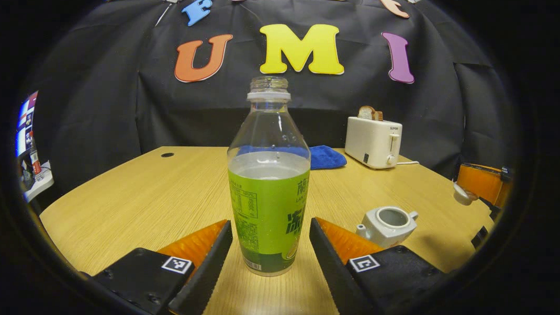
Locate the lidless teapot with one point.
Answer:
(389,224)

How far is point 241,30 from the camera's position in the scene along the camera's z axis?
53.4cm

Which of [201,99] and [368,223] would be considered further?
[201,99]

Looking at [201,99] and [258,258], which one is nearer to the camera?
[258,258]

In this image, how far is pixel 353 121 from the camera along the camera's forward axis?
0.536m

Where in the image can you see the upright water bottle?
[269, 193]

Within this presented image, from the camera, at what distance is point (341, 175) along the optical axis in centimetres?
41.7

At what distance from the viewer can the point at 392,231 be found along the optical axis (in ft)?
0.386

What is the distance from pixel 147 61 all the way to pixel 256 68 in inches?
25.56

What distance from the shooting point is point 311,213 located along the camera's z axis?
26.0 cm

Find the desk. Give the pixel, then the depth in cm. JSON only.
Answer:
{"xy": [144, 199], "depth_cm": 24.7}

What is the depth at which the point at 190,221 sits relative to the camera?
21.8cm

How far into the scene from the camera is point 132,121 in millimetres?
588

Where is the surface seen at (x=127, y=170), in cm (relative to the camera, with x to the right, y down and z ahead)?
(-46.8, 4.9, 35.3)

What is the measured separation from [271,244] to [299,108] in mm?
587

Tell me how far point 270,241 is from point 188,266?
6.7cm

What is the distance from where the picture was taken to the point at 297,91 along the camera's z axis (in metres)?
0.601

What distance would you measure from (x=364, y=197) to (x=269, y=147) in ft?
0.969

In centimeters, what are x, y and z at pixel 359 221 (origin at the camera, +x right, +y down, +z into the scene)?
(13.1, 11.9, 23.4)
